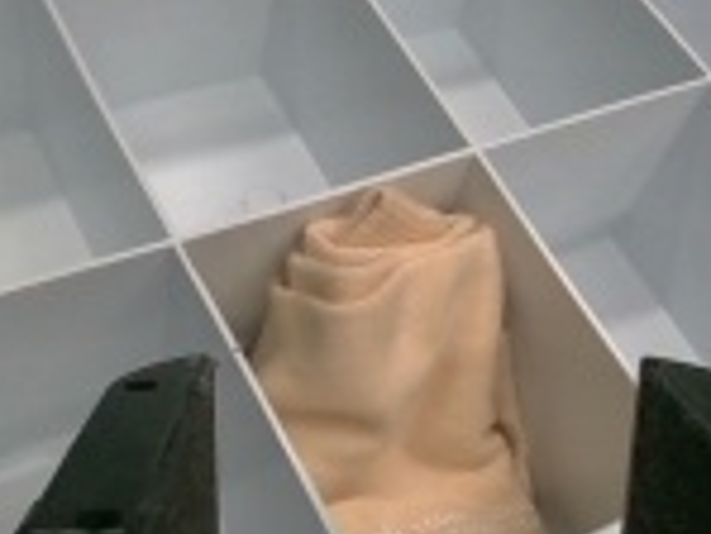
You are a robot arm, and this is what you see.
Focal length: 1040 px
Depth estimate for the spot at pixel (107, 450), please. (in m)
0.082 metres
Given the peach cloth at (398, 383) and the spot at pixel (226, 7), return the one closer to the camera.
The peach cloth at (398, 383)
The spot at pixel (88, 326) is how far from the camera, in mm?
179 millimetres
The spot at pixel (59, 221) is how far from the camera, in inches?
9.3 inches
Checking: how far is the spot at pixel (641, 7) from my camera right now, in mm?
235 millimetres
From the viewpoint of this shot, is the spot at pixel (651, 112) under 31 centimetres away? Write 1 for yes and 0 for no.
1
